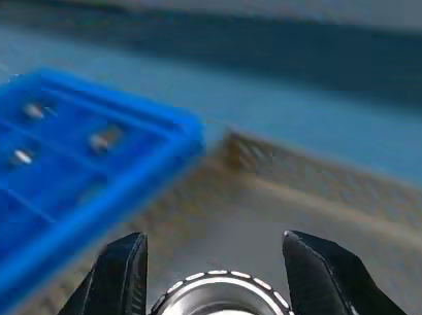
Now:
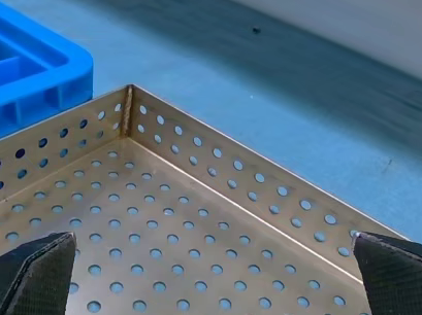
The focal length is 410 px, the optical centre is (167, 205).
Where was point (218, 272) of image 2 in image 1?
hidden
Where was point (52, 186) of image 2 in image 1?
[188, 223]
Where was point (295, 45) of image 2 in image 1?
[369, 44]
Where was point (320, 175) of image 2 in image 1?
[412, 167]
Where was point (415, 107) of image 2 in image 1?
out of view
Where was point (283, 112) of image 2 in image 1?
[367, 115]
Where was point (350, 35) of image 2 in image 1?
out of view
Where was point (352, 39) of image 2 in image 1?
out of view
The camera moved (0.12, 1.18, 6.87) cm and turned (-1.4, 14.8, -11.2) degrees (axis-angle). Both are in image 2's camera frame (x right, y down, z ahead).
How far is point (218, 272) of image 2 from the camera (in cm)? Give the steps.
In image 1: hidden, so can't triangulate
Estimated depth ≈ 21.3 cm
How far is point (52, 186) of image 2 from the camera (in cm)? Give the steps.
In image 1: (188, 223)
Lens distortion: small
Without the rotation = (188, 223) rotated by (1.4, -14.8, 11.2) degrees = (79, 207)
Parallax in x = 79 - 52 = 27 px
Pixels from centre = 79 - 167 = -88 px
Depth = (focal length * move right - pixels from centre * move ahead) / parallax = (410 * 0.12 - (-88) * 6.87) / 27 = (49.2 - (-604.56)) / 27 = 653.76 / 27 = 24.2 cm
